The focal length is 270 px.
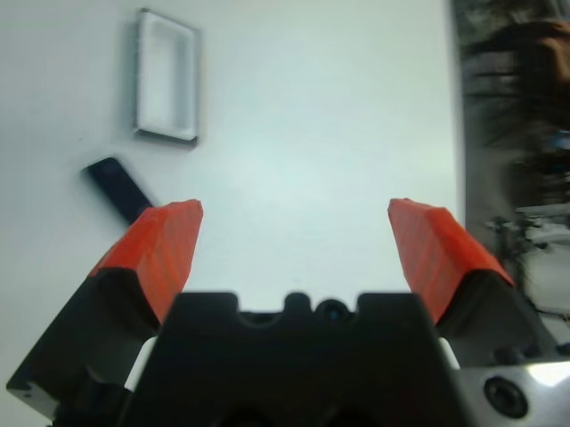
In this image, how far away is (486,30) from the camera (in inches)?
83.35

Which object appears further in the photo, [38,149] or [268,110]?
[268,110]

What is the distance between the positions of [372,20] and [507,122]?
101.17 inches

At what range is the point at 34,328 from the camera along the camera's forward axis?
6.67 inches

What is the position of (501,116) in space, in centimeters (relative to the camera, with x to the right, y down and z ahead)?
(177.7, -97.8, 224.2)

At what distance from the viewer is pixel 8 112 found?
165 mm

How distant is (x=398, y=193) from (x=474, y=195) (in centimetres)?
208.8

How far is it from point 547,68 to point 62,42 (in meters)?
2.804

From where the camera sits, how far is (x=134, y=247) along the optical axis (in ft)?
0.256

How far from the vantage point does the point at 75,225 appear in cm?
18.5

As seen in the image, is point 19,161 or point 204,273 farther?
point 204,273

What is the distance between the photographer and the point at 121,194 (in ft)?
0.658

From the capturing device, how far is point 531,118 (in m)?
2.073

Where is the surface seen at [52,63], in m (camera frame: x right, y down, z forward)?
(-0.170, -0.117, 0.180)

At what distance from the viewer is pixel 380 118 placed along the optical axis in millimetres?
409

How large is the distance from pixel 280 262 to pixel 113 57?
0.227 meters

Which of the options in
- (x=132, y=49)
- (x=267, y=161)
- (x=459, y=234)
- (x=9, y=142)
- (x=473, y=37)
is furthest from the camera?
(x=473, y=37)

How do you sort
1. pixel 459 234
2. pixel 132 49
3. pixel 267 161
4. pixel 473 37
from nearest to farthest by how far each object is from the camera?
pixel 459 234 → pixel 132 49 → pixel 267 161 → pixel 473 37

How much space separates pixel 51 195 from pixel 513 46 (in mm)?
2939

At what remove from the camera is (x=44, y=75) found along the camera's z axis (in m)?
0.178

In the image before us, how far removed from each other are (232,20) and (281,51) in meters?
0.060

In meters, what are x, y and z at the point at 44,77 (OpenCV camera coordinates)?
(-0.172, -0.106, 0.177)

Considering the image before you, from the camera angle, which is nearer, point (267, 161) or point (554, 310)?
point (267, 161)
